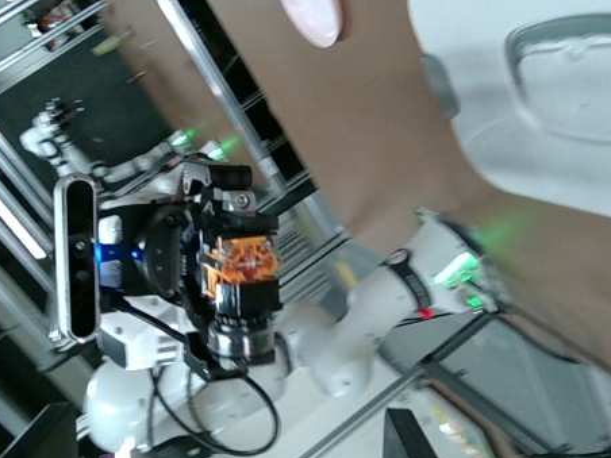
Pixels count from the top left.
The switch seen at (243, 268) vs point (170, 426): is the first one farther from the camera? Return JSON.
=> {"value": false}
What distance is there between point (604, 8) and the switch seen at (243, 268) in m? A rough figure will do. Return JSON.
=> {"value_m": 0.26}
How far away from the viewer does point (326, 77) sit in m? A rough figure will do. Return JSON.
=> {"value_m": 1.11}
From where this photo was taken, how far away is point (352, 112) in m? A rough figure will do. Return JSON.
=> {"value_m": 1.11}
